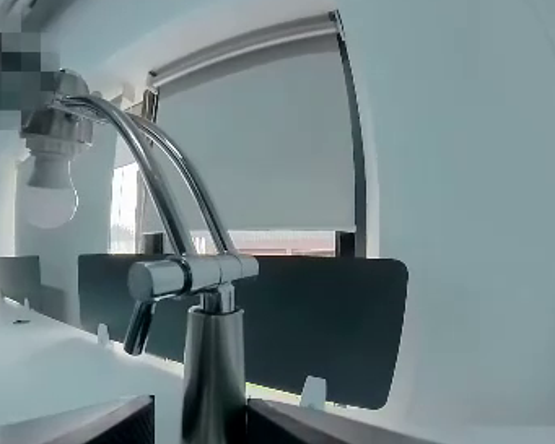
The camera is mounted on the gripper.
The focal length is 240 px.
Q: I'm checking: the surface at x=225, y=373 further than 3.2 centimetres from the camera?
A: yes
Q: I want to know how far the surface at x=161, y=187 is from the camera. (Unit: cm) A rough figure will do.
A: 9 centimetres
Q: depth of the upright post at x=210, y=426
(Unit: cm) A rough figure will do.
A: 7 centimetres
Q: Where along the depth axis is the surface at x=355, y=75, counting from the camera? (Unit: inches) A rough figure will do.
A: 28 inches
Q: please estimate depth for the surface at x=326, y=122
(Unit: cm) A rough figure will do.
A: 74 centimetres
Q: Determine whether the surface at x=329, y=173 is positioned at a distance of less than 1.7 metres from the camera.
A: yes
